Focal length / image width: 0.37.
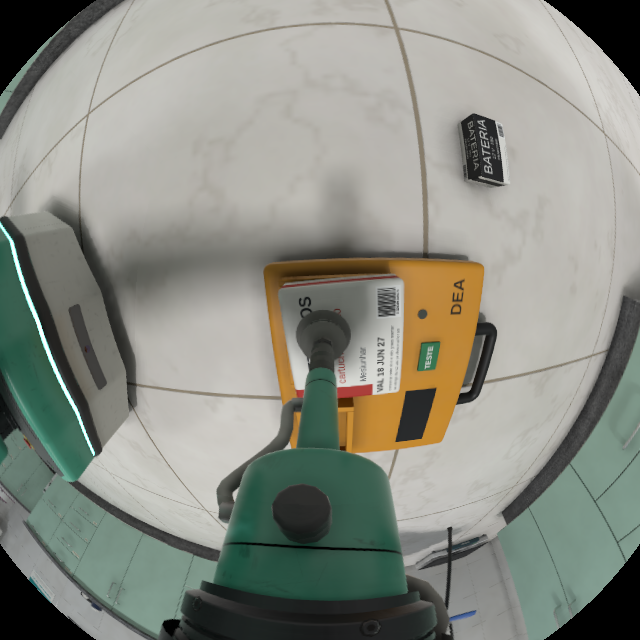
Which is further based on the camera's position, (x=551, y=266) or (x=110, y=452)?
(x=110, y=452)

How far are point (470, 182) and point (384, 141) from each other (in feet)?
0.405

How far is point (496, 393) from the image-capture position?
35.1cm

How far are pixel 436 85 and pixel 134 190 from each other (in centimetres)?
46.9

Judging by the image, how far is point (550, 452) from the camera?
0.465 m

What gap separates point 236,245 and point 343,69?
11.35 inches

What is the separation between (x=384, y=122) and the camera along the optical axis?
213 mm

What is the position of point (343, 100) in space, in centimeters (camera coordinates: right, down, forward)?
(2.9, -27.5, 20.3)

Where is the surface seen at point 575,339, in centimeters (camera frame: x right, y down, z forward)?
(58.0, 4.4, 30.5)

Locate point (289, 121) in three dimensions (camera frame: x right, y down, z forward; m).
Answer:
(-0.038, -0.245, 0.217)

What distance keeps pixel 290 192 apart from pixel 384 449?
39.6cm

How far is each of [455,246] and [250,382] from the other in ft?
1.177

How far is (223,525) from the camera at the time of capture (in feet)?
2.114

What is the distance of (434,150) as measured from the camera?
221 mm

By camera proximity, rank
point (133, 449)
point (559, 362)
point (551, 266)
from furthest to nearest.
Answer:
point (133, 449)
point (559, 362)
point (551, 266)

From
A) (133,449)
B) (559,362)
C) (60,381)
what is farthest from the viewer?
(133,449)

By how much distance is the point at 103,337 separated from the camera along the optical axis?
0.884ft

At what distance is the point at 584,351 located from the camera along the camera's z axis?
31.5 cm

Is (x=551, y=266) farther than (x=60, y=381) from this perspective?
Yes

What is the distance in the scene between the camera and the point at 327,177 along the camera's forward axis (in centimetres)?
24.4

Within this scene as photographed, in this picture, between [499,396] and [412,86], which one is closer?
[412,86]

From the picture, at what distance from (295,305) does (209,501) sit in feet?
2.578

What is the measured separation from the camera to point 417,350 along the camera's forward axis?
26.5 cm
